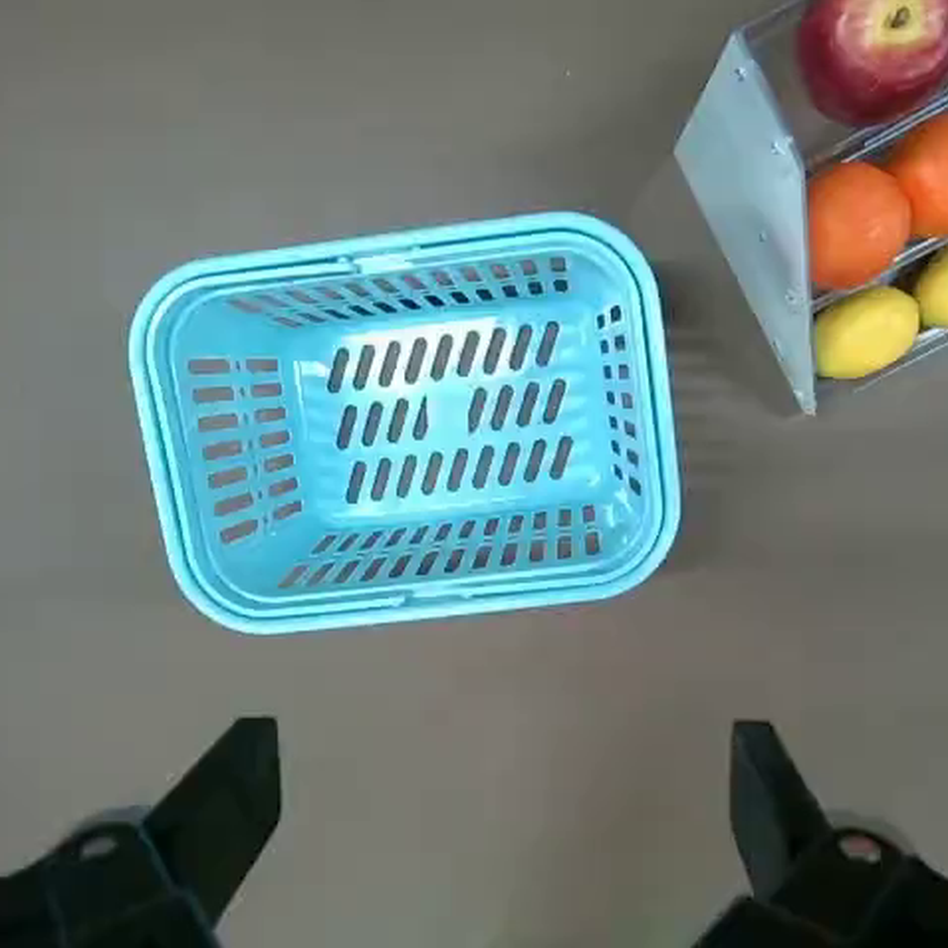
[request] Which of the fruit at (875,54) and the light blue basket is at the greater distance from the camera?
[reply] the light blue basket
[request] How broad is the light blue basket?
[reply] ~12.6 inches
